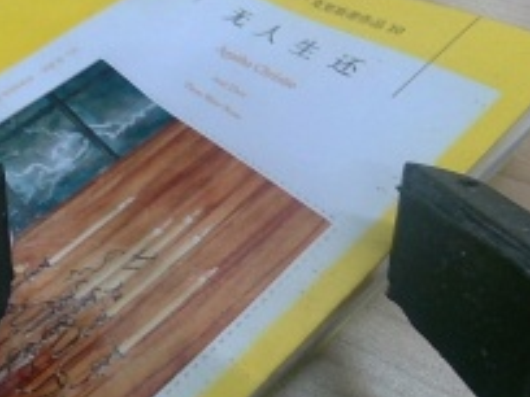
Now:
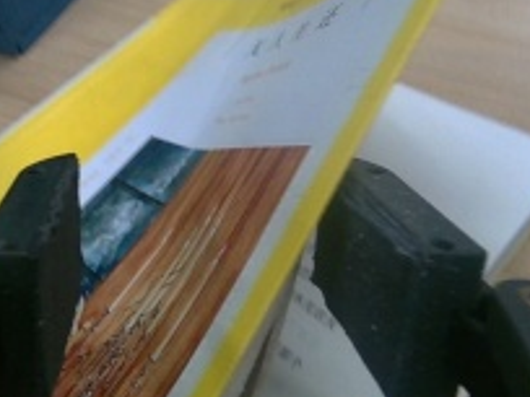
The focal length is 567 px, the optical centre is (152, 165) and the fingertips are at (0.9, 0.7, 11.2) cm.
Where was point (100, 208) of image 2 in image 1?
[33, 127]
